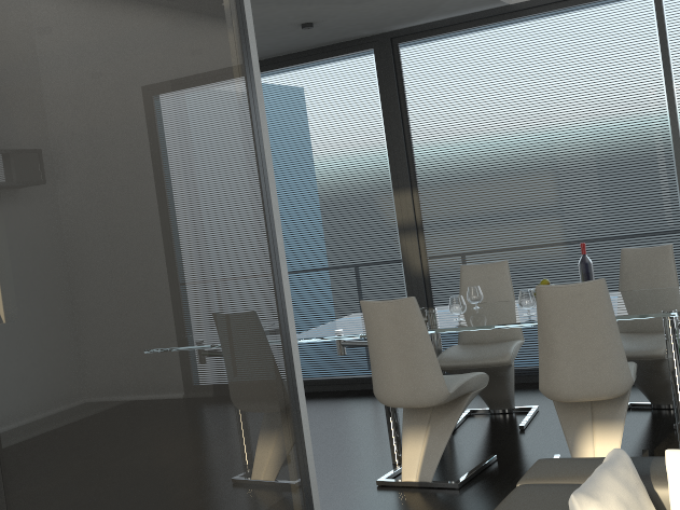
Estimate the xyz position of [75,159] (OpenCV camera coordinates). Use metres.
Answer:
(-0.80, -0.29, 2.90)

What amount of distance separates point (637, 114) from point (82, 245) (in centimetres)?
456

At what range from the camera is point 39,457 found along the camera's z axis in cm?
267

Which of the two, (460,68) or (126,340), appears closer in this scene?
(126,340)

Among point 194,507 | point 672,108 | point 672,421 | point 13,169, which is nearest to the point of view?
point 13,169

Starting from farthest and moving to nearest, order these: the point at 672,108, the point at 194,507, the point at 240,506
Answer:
the point at 672,108 → the point at 240,506 → the point at 194,507

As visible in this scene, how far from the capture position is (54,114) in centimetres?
284

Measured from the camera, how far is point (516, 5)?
21.8 ft

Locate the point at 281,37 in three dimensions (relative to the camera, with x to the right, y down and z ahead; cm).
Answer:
(-41, -155, 678)

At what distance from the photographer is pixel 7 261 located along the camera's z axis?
2.63 metres

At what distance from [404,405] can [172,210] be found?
199 centimetres

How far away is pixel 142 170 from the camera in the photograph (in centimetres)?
318

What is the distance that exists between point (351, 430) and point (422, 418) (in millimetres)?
1297

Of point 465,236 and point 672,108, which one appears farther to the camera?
point 465,236

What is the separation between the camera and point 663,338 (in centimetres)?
524

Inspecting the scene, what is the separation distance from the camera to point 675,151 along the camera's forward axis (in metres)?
6.27

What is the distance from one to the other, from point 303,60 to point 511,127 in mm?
1772

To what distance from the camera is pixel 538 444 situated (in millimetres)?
5265

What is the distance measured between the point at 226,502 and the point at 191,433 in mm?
320

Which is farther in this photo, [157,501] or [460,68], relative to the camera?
[460,68]

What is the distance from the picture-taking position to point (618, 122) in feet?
21.1

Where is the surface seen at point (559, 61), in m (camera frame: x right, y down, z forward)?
(1.53, -1.34, 6.55)

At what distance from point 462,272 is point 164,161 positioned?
323 cm
